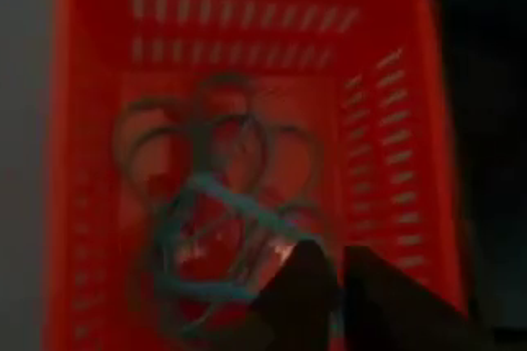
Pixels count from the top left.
Compute the distance along the gripper's forward axis from the finger tips to the red basket at (254, 158).
1) 203 mm 2) 100 mm
Answer:
2)
Which way, and how far, should the hand shift sideways to be centered on the red basket at (254, 158)?
1) left by 24 mm 2) right by 24 mm
Answer:
1)
